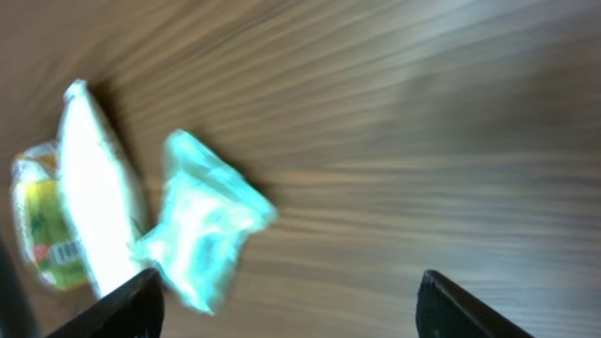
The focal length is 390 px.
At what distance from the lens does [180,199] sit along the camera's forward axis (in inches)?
10.38

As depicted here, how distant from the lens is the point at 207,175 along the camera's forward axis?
0.858ft

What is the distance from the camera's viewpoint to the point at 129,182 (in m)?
0.32

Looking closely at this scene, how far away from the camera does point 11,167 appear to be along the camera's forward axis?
1.483 feet

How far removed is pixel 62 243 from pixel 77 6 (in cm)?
21.4

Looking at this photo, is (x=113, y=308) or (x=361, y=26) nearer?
(x=113, y=308)

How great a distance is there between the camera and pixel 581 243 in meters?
0.19

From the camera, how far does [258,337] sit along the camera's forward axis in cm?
33.0

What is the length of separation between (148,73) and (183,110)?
0.04 meters

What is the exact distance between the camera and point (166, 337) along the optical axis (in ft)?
1.33

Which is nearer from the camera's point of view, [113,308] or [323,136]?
[113,308]

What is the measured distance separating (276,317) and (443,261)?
146 millimetres

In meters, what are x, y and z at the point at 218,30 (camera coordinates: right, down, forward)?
(-0.053, -0.090, 0.244)

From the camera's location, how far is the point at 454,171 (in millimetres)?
205

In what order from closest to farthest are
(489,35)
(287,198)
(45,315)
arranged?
(489,35) < (287,198) < (45,315)

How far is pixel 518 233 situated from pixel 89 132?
0.977ft

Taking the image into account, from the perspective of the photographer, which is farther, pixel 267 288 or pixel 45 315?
pixel 45 315

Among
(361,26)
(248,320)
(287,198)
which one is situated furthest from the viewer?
(248,320)

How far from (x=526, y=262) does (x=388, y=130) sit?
0.10 m

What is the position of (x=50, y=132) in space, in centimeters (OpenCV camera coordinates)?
(-25.6, -3.7, 38.3)

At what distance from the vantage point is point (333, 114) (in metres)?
0.23

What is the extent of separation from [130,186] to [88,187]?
3.2 centimetres

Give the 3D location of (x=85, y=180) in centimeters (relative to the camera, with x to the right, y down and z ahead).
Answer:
(-17.7, 0.9, 31.1)
